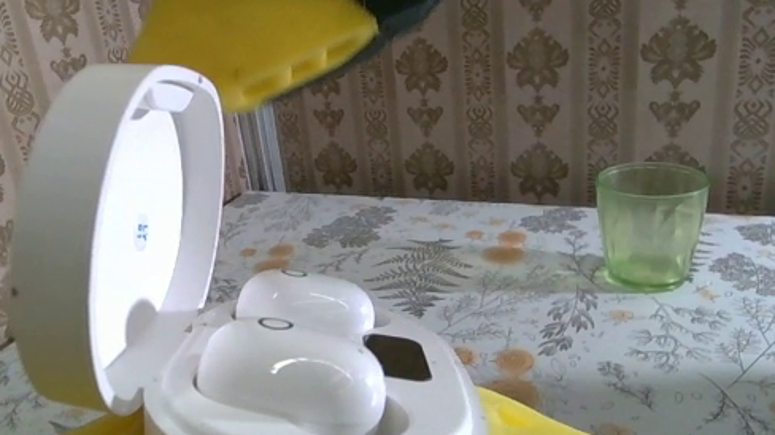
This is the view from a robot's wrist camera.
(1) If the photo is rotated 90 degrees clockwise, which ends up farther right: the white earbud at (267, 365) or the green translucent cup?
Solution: The green translucent cup
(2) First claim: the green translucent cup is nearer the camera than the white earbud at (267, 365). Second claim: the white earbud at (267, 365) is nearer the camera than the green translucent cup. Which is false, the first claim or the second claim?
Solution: The first claim
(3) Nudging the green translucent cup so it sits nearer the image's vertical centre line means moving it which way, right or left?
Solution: Left
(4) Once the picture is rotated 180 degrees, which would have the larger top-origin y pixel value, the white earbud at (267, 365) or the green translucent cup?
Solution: The green translucent cup
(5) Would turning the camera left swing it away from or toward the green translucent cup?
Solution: Away from
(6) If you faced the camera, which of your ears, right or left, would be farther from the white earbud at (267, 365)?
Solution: Left
